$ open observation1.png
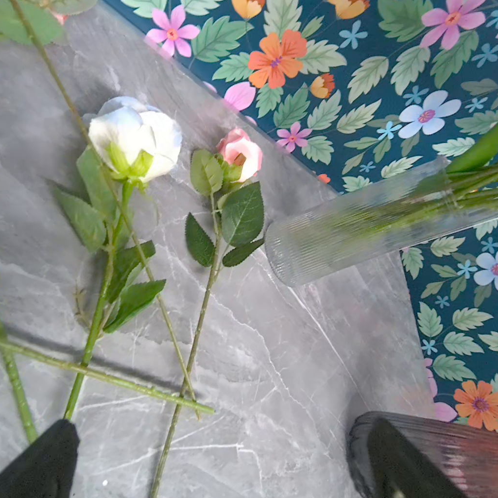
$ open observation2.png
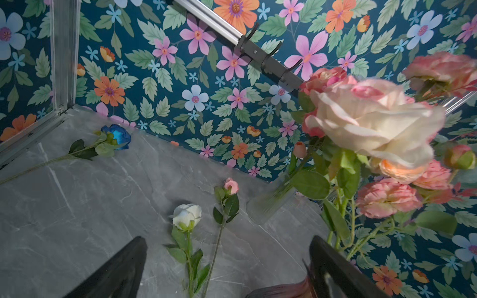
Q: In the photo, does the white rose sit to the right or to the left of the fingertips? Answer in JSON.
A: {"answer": "right"}
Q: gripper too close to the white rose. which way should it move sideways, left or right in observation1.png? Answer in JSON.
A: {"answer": "right"}
